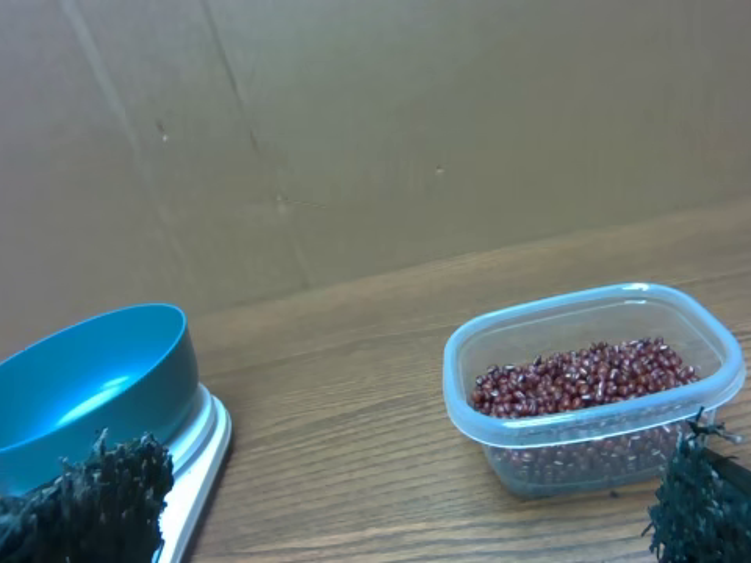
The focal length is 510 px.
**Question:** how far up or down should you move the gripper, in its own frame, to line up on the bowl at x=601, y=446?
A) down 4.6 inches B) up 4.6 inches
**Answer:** A

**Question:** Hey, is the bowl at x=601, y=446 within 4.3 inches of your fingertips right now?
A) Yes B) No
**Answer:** B

